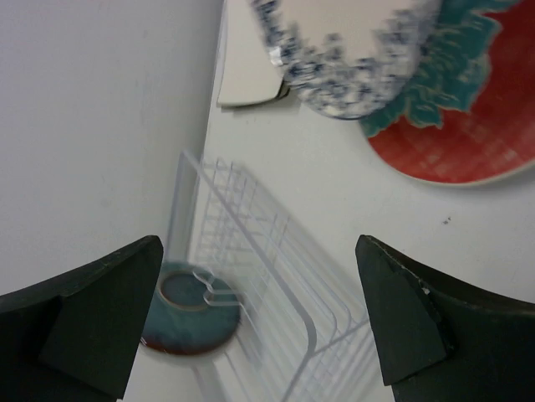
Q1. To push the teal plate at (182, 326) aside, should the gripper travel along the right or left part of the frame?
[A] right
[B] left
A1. [B] left

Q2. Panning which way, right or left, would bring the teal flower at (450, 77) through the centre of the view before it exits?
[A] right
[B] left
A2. [A] right

